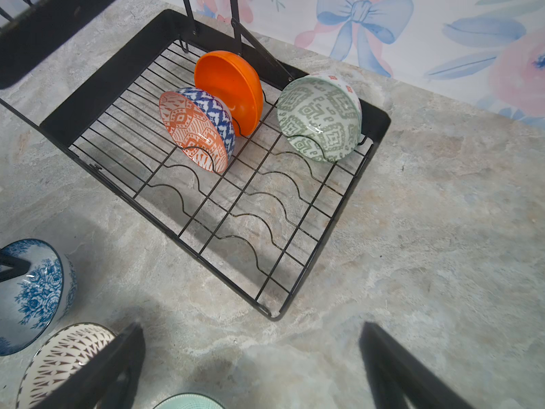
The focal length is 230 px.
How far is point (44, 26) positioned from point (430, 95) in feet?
1.638

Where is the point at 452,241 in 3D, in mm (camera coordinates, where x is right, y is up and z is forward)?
(243, -48, 334)

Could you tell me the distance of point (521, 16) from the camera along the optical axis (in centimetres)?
31.4

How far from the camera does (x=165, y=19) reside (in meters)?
0.382

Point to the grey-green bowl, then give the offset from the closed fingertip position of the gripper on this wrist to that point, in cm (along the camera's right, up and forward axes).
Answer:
(320,117), offset (7.9, 17.4, 25.8)

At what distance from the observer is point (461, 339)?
29.5 cm

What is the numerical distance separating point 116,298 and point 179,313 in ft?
0.293

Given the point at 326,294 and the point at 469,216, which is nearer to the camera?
the point at 326,294

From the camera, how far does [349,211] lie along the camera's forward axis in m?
0.343

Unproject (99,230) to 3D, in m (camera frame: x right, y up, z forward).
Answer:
(-0.259, -0.036, 0.320)

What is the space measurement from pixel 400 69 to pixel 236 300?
0.446 m

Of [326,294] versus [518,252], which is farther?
[518,252]

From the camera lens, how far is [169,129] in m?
0.325

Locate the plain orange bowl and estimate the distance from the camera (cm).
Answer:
(230, 89), 32.6 cm

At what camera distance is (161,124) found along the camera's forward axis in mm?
382

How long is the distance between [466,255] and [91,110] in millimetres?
586

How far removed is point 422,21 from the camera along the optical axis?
0.352m

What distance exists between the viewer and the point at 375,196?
0.351 m

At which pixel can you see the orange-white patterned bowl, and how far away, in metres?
(196,129), 0.345 metres
